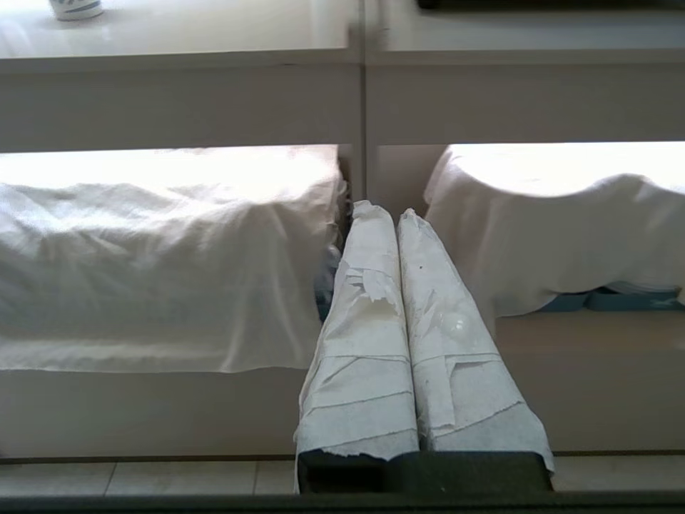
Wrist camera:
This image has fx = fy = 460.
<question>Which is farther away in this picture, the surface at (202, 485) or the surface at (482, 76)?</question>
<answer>It's the surface at (202, 485).</answer>
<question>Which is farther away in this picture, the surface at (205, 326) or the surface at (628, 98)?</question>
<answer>It's the surface at (205, 326).</answer>
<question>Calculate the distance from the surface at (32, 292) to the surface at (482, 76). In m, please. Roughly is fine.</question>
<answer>Roughly 0.81 m in a straight line.</answer>
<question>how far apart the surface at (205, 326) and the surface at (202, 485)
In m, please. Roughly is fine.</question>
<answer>Just about 0.46 m.</answer>
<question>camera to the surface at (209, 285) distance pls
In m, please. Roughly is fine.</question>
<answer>Approximately 0.78 m.</answer>
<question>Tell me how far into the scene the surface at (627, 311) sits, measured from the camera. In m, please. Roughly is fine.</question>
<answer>Estimated at 0.83 m.</answer>
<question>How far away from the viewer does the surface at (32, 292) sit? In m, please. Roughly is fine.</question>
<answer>Depth: 0.82 m.</answer>
